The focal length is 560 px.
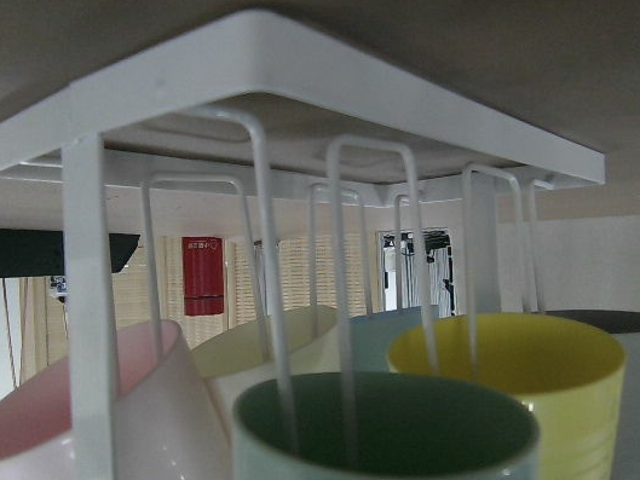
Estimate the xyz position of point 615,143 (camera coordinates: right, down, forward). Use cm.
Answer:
(12.8, -4.2, 24.3)

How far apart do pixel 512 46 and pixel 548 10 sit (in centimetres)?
1.9

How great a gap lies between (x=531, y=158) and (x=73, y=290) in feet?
0.51

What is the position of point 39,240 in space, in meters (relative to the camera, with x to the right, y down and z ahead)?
(-0.290, 0.000, 0.589)

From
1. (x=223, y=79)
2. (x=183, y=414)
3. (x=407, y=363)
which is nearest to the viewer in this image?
(x=223, y=79)

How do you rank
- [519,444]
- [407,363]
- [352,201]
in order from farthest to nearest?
[352,201]
[407,363]
[519,444]

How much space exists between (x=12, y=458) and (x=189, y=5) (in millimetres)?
129

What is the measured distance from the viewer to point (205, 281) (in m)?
0.89

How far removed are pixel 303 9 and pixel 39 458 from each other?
13.4 centimetres

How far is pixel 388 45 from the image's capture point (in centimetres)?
12.2

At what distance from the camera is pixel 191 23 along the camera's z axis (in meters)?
0.11

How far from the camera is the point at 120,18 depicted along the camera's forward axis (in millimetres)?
105

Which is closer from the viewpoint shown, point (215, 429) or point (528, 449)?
point (528, 449)

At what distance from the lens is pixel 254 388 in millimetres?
148

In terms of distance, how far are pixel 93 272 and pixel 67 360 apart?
10.8cm

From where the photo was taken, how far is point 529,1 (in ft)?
0.34

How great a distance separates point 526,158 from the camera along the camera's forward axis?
7.72 inches

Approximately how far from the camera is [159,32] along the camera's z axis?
0.364ft

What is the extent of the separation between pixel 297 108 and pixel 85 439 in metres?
0.11

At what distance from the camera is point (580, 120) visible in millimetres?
199

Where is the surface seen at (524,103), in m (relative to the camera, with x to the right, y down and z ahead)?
(0.063, -0.042, 0.174)

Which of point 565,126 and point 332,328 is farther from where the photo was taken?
point 332,328

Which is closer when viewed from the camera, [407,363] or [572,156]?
[407,363]
